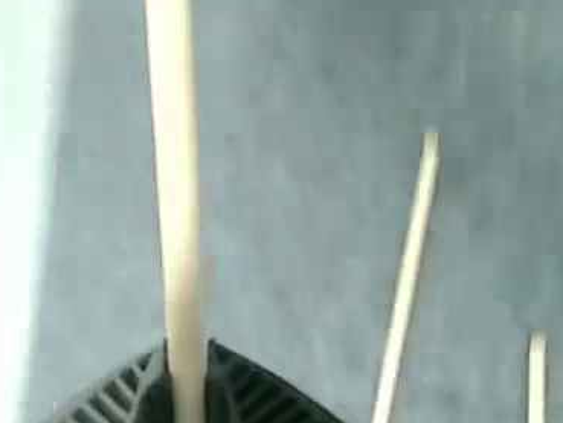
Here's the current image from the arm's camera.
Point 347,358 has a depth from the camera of 27.0 centimetres.
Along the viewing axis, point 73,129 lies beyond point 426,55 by 5.8 centimetres.
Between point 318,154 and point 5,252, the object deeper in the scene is point 5,252.
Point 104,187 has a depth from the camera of 30.6 centimetres.
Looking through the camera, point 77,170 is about 31.1 centimetres away.
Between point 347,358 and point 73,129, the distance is 15.8 centimetres.
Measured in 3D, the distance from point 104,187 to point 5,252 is 7.1 centimetres.
